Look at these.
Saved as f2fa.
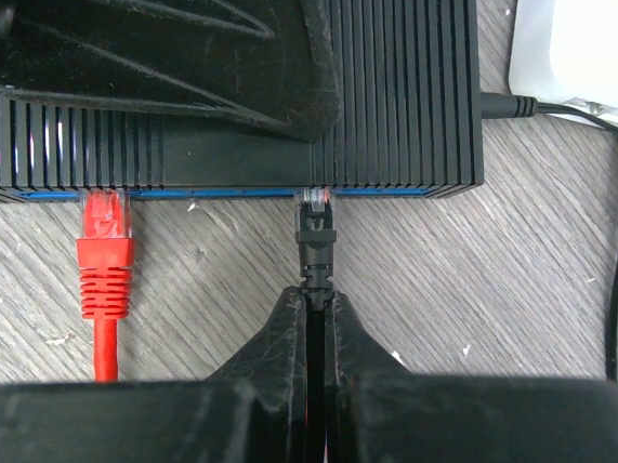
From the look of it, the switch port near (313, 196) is 13 centimeters from the camera.
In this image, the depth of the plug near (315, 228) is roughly 13 centimeters.
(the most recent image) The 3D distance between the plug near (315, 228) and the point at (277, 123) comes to 3 centimeters.
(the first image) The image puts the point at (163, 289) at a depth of 15 centimeters.
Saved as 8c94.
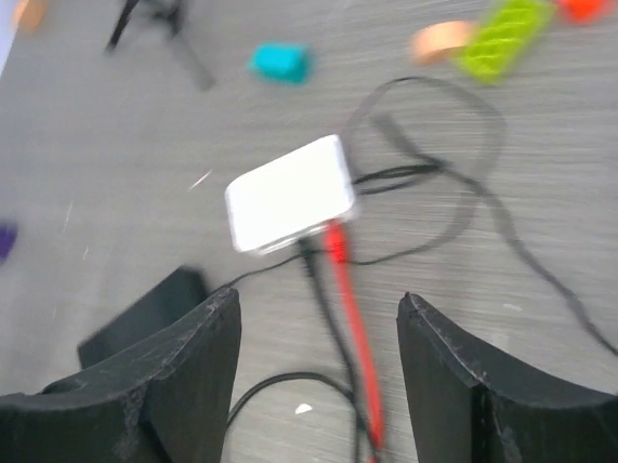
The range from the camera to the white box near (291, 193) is 39 centimeters.
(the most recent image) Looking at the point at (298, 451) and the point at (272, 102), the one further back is the point at (272, 102).
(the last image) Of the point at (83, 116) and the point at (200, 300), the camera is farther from the point at (83, 116).
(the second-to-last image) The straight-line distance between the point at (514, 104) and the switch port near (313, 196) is 7 centimeters.
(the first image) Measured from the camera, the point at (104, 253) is 13 centimeters away.
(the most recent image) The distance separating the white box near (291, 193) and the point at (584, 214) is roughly 22 centimeters.
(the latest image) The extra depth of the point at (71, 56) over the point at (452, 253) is 30 centimeters.
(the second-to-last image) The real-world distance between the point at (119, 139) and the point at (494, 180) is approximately 12 centimeters.
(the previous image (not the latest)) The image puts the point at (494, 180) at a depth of 16 centimeters.
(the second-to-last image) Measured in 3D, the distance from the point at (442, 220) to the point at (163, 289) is 9 centimeters.
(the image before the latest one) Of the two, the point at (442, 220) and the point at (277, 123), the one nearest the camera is the point at (277, 123).
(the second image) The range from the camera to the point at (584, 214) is 30 centimeters.
